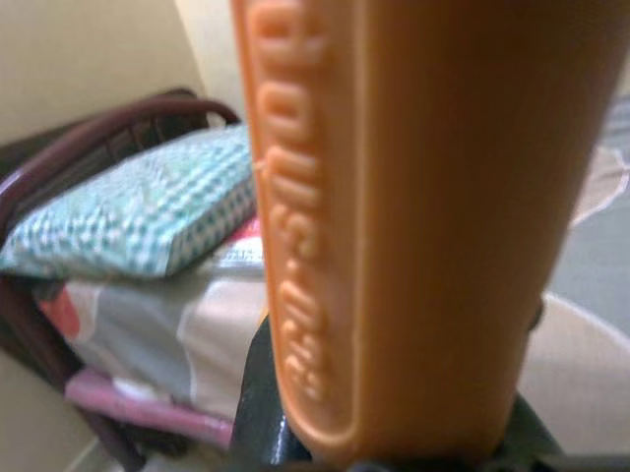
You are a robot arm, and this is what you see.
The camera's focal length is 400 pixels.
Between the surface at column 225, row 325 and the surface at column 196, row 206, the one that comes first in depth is the surface at column 225, row 325.
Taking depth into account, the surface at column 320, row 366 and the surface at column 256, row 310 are 470 mm apart.
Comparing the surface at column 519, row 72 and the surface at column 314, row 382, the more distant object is the surface at column 314, row 382.
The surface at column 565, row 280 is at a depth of 428 mm.
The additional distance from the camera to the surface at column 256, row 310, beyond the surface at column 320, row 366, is 457 mm.
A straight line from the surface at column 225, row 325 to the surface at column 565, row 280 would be 407 mm long.
